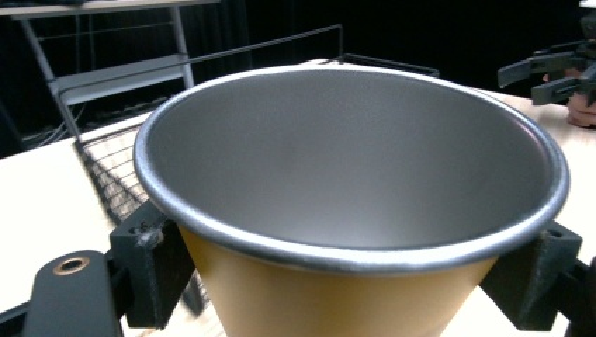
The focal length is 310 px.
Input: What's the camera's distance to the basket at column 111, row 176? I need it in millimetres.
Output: Around 195 millimetres
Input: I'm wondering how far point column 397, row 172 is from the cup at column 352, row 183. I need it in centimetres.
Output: Around 1.5 centimetres
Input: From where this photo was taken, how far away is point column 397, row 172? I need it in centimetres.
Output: Around 9.2 centimetres
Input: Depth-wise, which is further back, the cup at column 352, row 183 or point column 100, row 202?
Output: Point column 100, row 202
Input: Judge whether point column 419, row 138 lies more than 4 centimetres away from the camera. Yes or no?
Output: Yes
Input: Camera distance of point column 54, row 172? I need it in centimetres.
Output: Around 34.7 centimetres
